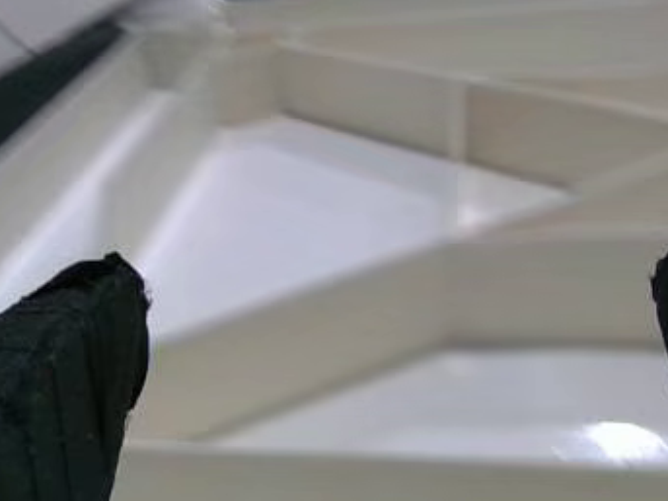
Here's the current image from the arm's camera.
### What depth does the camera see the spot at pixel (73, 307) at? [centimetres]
8.7 centimetres

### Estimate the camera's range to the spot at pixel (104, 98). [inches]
13.0 inches

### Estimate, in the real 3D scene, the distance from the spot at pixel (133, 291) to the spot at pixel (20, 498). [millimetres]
36 millimetres

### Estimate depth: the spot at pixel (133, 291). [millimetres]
101 millimetres

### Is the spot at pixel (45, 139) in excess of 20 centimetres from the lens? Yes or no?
Yes

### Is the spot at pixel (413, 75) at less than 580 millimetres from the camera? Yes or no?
Yes

